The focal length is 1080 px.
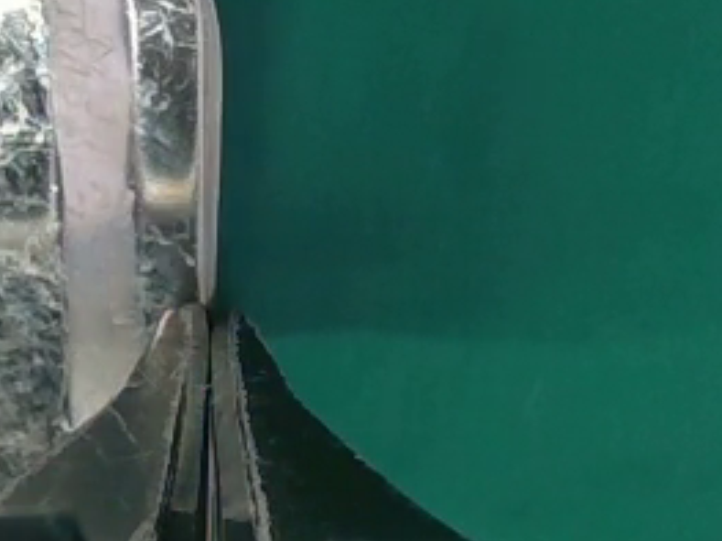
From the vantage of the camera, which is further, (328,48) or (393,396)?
(393,396)

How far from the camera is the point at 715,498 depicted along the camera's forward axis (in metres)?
0.177

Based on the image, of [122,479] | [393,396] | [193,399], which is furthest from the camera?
[393,396]

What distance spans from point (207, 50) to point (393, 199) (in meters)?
0.032

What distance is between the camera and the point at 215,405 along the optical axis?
0.362 feet

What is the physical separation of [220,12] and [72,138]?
2.6cm

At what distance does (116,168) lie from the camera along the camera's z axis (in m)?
0.135

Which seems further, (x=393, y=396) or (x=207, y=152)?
(x=393, y=396)

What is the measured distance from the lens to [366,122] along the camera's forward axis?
0.436ft

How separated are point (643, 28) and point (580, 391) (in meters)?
0.057

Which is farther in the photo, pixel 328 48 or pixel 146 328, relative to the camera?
pixel 146 328

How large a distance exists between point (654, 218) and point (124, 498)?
0.085 meters

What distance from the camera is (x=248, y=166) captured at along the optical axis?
0.136 metres

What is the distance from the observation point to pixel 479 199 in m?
0.140

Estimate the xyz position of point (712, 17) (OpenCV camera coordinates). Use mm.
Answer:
(39, -29, 125)

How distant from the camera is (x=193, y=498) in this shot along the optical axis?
8.3 cm

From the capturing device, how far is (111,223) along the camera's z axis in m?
0.139

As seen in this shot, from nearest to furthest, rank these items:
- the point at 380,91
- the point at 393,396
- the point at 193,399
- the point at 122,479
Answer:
1. the point at 122,479
2. the point at 193,399
3. the point at 380,91
4. the point at 393,396

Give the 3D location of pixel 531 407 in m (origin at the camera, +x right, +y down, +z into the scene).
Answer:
(0.024, 0.020, 0.163)

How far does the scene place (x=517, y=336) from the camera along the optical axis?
0.155 meters

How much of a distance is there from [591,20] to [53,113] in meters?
0.065

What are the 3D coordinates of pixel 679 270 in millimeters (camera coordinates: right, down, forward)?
(41, 0, 148)

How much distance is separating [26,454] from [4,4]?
0.073 m
